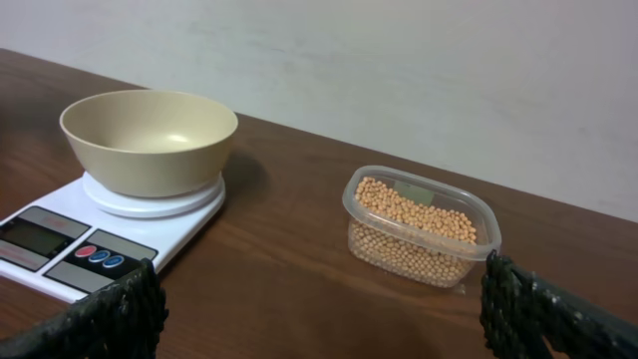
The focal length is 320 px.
Prompt: Does reaching the bowl at x=150, y=136 mean moving the hand left or right?
[1] right
[2] left
Response: 2

Prompt: Is the gripper going to be short of the bowl at x=150, y=136 even after moving 15 centimetres in the direction it points?
[1] Yes
[2] No
Response: 1

Prompt: What left-right shift would put the TCP in line with the white scale at x=78, y=237?
[1] 21.5 centimetres to the right
[2] 21.5 centimetres to the left
Response: 2

Prompt: How far away along the pointing direction is the white scale at x=78, y=237 from the gripper fingertips?
[1] 32.1 centimetres
[2] 61.6 centimetres
[3] 16.7 centimetres
[4] 8.7 centimetres
Response: 3

